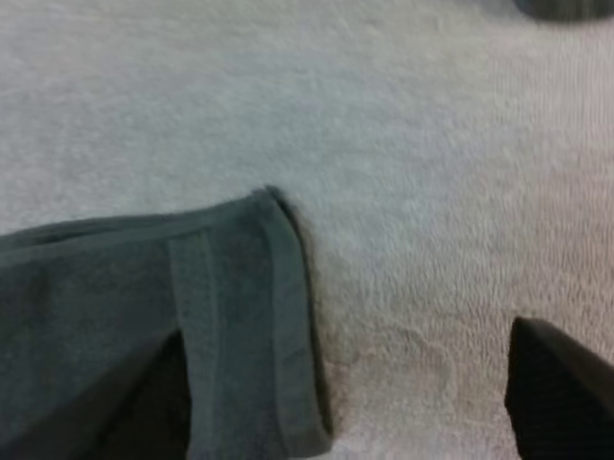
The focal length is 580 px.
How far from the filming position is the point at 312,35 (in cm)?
33.5

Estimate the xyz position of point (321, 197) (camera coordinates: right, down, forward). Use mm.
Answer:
(4, -22, 309)

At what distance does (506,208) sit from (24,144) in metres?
0.27

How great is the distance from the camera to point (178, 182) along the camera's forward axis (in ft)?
1.05

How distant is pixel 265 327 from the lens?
29.3cm

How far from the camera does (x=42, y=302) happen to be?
30.5cm

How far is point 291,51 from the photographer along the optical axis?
0.33 m

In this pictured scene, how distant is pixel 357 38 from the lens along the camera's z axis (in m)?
0.33

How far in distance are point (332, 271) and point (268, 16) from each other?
15.6 centimetres

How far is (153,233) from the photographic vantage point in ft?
1.02

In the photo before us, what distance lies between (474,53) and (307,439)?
222mm

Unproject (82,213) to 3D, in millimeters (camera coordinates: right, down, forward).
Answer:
(-126, -14, 320)

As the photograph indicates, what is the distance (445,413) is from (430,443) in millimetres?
15

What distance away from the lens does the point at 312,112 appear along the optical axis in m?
0.32

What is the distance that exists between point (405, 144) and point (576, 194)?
89 mm

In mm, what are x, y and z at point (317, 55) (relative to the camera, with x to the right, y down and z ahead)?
(2, -104, 331)

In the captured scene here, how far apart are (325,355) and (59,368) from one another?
0.13m

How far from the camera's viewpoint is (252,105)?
0.33m
